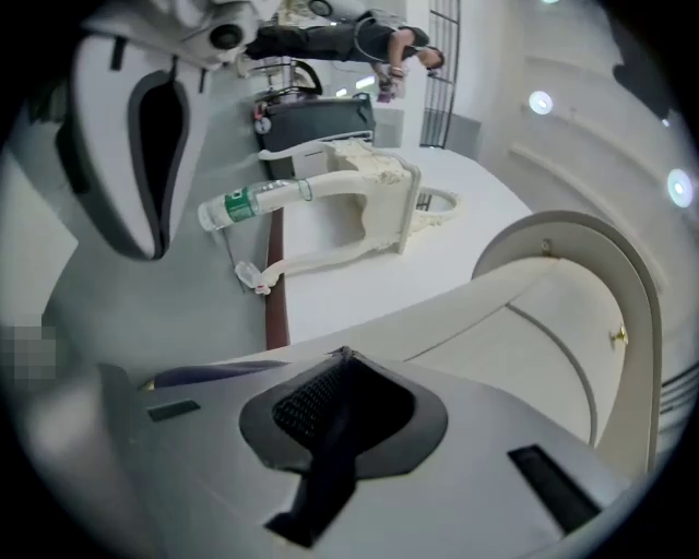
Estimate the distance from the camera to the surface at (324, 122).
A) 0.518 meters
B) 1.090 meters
B
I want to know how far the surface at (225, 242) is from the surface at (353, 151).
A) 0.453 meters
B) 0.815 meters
B
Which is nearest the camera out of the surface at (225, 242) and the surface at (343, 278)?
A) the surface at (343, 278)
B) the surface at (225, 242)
B
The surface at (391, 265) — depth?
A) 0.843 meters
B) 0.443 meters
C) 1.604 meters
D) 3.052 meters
A
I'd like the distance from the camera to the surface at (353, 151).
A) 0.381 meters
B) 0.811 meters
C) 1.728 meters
B
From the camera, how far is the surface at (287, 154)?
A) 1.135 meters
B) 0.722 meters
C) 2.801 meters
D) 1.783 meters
A
